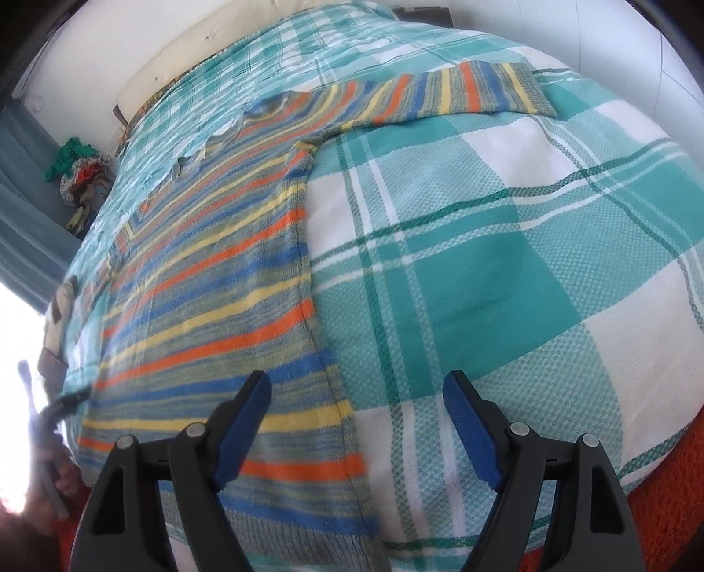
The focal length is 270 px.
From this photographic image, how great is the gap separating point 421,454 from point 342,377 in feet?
0.171

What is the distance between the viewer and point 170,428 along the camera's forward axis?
0.484ft

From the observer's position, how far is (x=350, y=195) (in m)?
0.177

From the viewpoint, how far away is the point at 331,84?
0.305 m

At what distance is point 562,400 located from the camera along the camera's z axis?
79 mm

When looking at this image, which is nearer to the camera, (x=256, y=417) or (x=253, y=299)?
(x=256, y=417)

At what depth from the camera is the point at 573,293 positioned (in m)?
0.096

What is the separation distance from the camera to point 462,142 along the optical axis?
0.540ft

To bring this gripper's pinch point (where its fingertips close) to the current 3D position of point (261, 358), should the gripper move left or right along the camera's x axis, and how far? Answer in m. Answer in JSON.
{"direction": "left", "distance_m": 0.054}

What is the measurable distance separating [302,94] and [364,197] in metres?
0.277

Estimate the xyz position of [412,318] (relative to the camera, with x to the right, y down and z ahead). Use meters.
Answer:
(0.027, 0.007, 0.126)

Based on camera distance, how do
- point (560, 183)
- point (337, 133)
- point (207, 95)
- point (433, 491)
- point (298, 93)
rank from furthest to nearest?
point (207, 95), point (298, 93), point (337, 133), point (560, 183), point (433, 491)

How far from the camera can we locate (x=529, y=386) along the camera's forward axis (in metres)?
0.088

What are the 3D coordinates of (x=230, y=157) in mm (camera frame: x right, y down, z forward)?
(-161, -189, 286)

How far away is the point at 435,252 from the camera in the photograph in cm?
13.7

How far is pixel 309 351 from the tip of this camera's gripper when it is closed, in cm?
2.8

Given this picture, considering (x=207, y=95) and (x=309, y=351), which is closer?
(x=309, y=351)

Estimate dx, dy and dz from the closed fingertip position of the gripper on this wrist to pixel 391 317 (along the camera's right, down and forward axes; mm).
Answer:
(17, -30, 1)

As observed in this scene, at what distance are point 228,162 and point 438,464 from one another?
36.6 cm

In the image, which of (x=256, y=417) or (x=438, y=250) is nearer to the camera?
(x=256, y=417)

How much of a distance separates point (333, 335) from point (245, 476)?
0.094m

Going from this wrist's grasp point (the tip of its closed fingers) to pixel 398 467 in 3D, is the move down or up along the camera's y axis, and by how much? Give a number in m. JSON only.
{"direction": "down", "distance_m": 0.032}

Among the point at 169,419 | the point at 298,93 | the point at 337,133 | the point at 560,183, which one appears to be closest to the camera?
the point at 560,183

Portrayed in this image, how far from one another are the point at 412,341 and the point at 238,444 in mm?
85

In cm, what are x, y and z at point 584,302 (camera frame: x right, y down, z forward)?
(10.5, 0.0, 9.0)

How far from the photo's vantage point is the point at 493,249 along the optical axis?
0.126 metres

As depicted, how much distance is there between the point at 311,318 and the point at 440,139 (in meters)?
0.164
